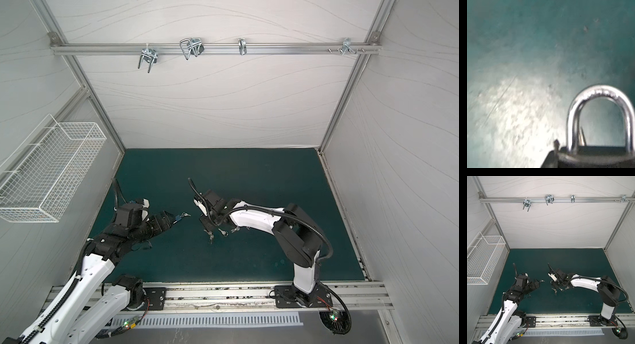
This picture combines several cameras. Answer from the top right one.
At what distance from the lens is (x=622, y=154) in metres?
0.09

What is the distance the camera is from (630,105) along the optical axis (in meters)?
0.09

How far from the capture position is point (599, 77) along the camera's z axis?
5.96 inches

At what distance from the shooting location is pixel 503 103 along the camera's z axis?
17.5cm

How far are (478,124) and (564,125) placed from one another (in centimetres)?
6.0

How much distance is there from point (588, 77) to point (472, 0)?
0.10 metres

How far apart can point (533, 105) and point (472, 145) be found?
0.163 ft

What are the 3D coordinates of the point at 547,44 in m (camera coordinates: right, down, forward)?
(-0.001, -0.026, 0.161)

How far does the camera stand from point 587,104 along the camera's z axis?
0.16m

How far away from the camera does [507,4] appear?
0.550ft

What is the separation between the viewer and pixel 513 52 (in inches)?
6.66

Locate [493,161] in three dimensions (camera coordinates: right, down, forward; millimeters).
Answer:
(-34, 45, 181)

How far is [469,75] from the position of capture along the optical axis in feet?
0.60

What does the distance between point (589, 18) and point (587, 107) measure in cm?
5.4

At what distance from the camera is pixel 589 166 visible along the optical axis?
8.7 centimetres

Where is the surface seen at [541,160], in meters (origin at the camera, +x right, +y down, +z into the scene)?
(-0.003, 0.044, 0.170)
